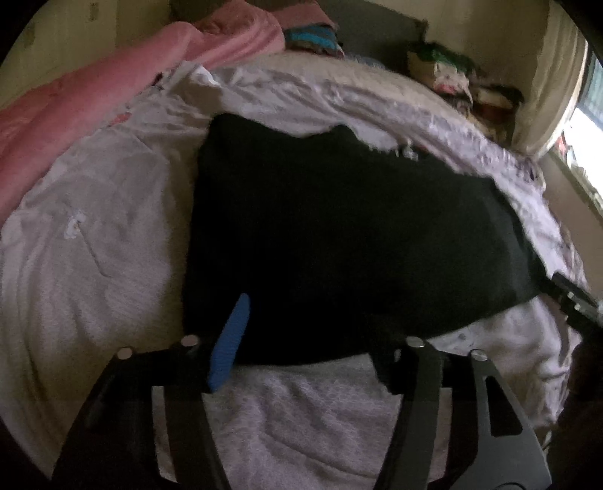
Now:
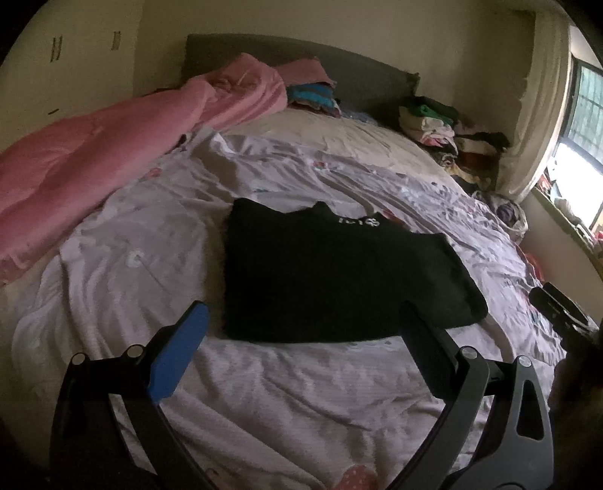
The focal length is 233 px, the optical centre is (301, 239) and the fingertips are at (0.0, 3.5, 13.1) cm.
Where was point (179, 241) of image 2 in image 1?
[130, 189]
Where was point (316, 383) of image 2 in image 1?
[365, 433]
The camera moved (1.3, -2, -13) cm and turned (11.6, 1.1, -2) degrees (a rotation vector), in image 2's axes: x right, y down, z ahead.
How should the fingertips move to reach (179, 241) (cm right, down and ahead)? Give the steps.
In image 1: (130, 189)
Lens distortion: too large to triangulate
Depth by eye ≈ 30.9 cm
Right of the camera ≈ -18.0 cm
Down from the camera ≈ 0.2 cm
From the fingertips = (right, down, depth) - fingertips = (-18.0, 0.2, 30.9) - (0.0, 3.5, 13.1) = (-18.0, -3.3, 17.8) cm
Between the fingers? no
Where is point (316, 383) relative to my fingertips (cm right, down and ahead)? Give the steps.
In image 1: (365, 433)
Lens distortion: too large to triangulate
Depth by eye ≈ 19.9 cm
Right of the camera ≈ 1.5 cm
Down from the camera ≈ 14.3 cm
From the fingertips = (right, down, depth) - fingertips = (1.5, 14.3, 19.9) - (0.0, 3.5, 13.1) = (1.5, 10.8, 6.8) cm
Between the fingers? no
